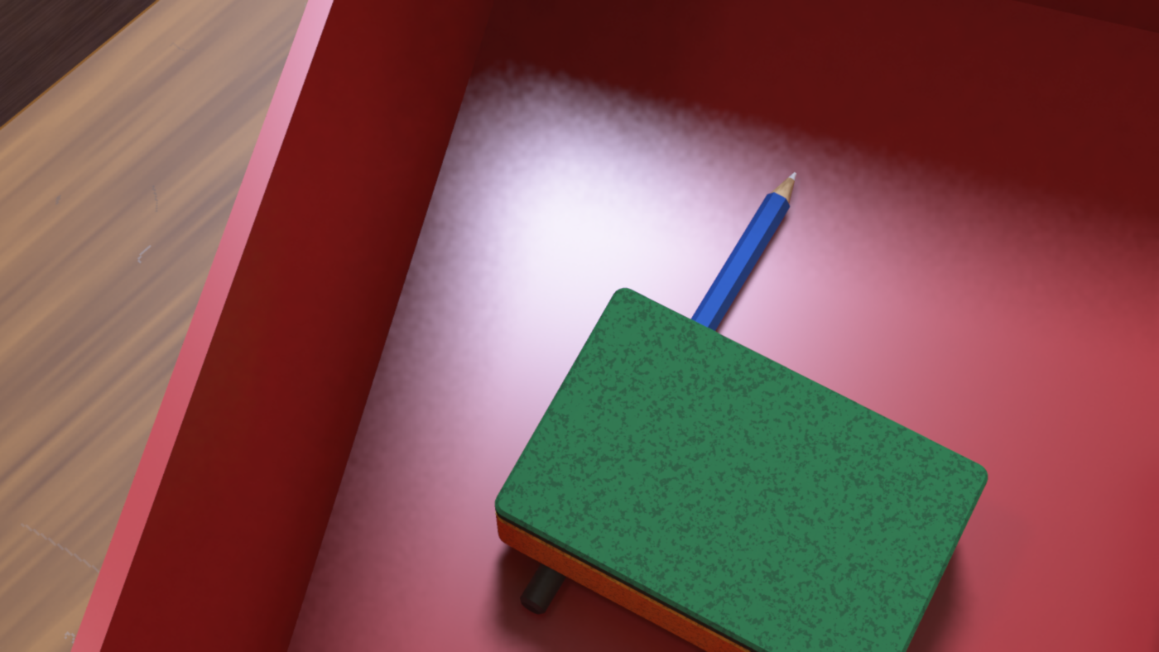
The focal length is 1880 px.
**Distance of the sponge at [733, 493] from the lens?**
464 mm

**does the camera sit more than 300 mm from the surface at [1056, 120]
Yes or no?**
yes

**Is the surface at [863, 438] located more distant from the camera compared to the surface at [1134, 151]? Yes or no?**
no

**Who is nearer to the camera, the surface at [858, 581] or the surface at [69, 88]?**
the surface at [858, 581]

**Kindly provide the distance between the sponge at [733, 493] and the surface at [1134, 151].**
178 mm

**How far is the surface at [545, 309] from me, looking through this camera?**
525 mm

**Please compute the straight-line distance between the surface at [858, 581] and the surface at [545, 309].**
123 mm

**The surface at [45, 437] from the surface at [1056, 120], distance?**
302 mm

